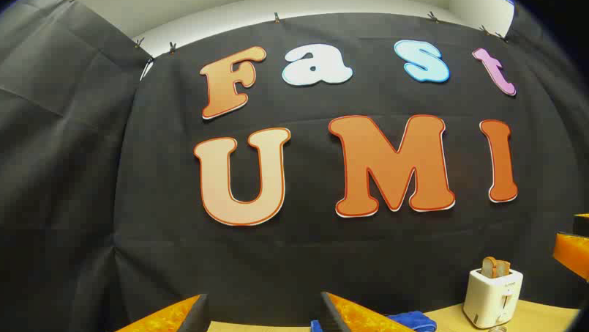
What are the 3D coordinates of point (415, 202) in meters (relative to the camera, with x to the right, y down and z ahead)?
(0.357, 0.107, 0.615)

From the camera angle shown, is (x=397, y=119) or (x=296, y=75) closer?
(x=397, y=119)

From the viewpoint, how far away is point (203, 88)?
31.63 inches

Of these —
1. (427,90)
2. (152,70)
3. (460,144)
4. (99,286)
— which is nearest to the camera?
(99,286)

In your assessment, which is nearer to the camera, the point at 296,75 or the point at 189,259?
the point at 189,259

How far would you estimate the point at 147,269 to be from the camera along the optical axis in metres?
0.594

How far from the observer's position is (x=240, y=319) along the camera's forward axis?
23.75 inches

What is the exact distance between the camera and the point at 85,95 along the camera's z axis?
0.526 meters

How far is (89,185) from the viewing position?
1.652 ft

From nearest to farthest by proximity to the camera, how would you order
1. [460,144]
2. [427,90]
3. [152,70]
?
[460,144]
[427,90]
[152,70]

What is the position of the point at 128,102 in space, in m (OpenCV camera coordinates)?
(-0.653, -0.323, 0.749)

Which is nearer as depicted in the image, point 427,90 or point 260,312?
point 260,312

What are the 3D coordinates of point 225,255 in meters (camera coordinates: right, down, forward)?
(-0.212, 0.315, 0.659)

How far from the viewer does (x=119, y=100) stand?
0.697 m

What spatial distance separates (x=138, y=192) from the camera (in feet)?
2.178

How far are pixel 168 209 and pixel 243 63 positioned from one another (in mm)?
674

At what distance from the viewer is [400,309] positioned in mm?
542

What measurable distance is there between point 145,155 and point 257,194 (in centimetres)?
43.6

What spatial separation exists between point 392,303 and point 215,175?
730 millimetres

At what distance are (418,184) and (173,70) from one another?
104.2cm

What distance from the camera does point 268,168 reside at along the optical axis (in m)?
0.715

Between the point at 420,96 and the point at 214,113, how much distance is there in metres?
0.726

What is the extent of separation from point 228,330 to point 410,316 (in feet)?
1.860
